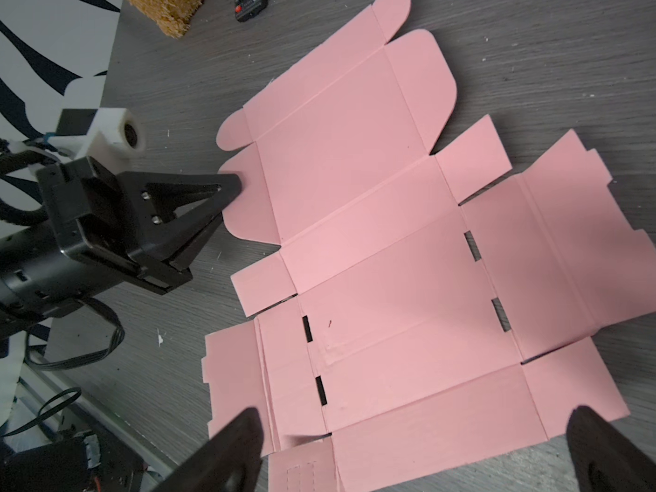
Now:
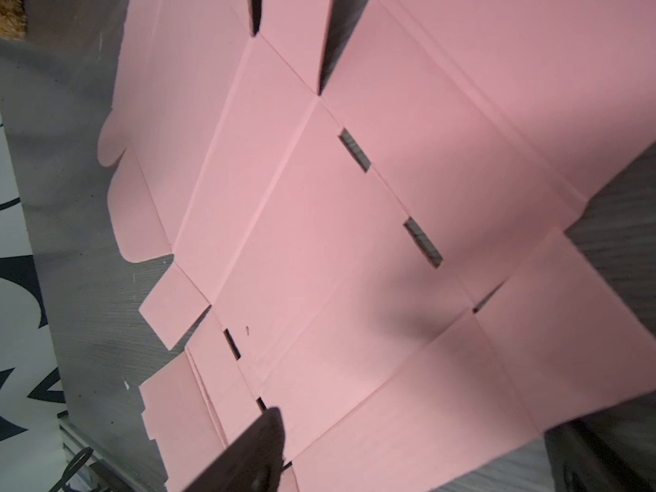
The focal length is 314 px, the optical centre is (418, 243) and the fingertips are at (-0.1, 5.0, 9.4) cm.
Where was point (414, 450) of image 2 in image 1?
[457, 438]
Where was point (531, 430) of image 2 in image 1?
[543, 437]
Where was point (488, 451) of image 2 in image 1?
[512, 444]
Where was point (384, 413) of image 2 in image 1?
[438, 410]
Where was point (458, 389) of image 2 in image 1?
[498, 406]
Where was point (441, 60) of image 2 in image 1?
[543, 228]
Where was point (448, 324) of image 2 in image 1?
[502, 367]
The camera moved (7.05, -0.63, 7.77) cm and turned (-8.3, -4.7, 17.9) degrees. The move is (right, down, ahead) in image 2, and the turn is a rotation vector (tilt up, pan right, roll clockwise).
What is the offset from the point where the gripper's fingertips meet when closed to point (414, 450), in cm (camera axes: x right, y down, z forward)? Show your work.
Match in image 1: (457, 438)
Lens distortion: small
With the camera's turn undone = (457, 438) rotated by (8.3, 4.7, -17.9) degrees = (528, 360)
Parallax in x = 528 - 414 = 114 px
Pixels from centre = 528 - 418 = 110 px
Depth = (focal length * move right - pixels from centre * move ahead) / parallax = (314 * 7.05 - 110 * 7.77) / 114 = (2213.7 - 854.7) / 114 = 1359 / 114 = 11.9 cm
Right of the camera ~ -0.1 cm
Down from the camera ~ 7.4 cm
Offset = (right, down, depth) - fingertips = (-0.1, 7.4, 11.9) - (-0.1, 5.0, 9.4) = (0.0, 2.4, 2.5) cm
Would closing now pinch that exact spot? no
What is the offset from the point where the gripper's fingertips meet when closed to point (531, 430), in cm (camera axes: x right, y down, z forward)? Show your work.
Match in image 1: (543, 437)
Lens distortion: small, but non-square pixels can throw off triangulation
Estimated depth ~ 9.9 cm
Right of the camera ~ 3.6 cm
Down from the camera ~ 5.5 cm
Offset = (right, down, depth) - fingertips = (3.6, 5.5, 9.9) - (-0.1, 5.0, 9.4) = (3.7, 0.5, 0.5) cm
Would closing now pinch that exact spot? maybe
